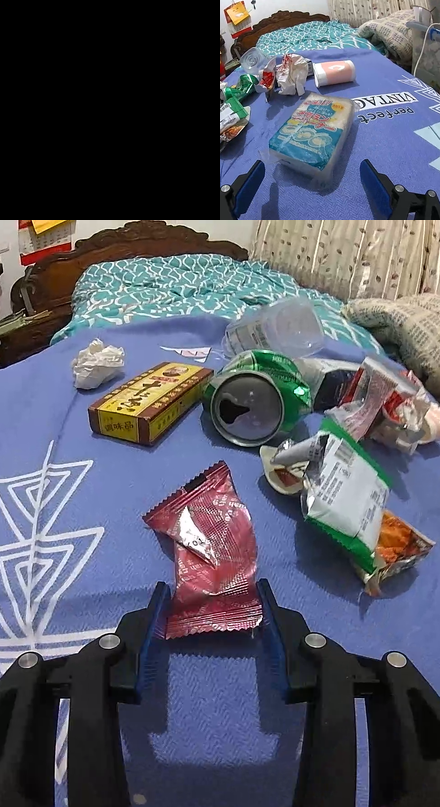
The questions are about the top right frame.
**Question:** I'd like to know the width of the blue-and-white tissue pack at (312, 132).
**Answer:** 64 millimeters

**Question:** Along the viewing direction, how far away is the blue-and-white tissue pack at (312, 132)?
**Answer:** 122 millimeters

